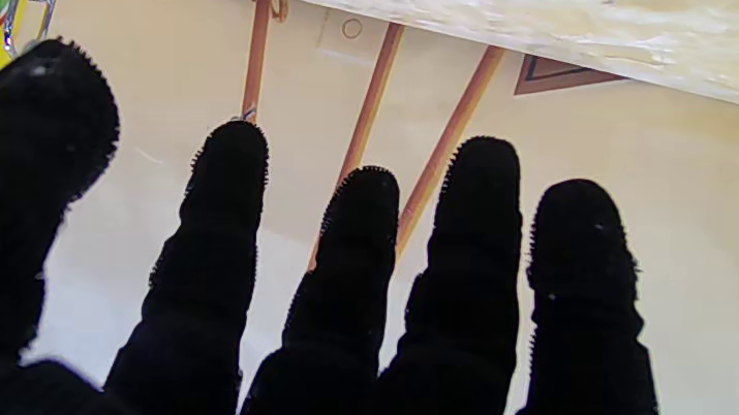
Question: How far apart, point to point, are the surface at <732, 133> and the surface at <681, 218> in centimeters? Round it.
Answer: About 6 cm

Question: How far apart, point to point, are the surface at <617, 156> and the surface at <227, 30> in centimeters? Round it.
Answer: About 28 cm

Question: How far apart, point to point, are the surface at <321, 188> and the surface at <167, 51> in centimeters? Round it.
Answer: About 16 cm

Question: Give the depth of the surface at <321, 188> relative to the camera. Use centimeters. Round it.
Answer: About 41 cm

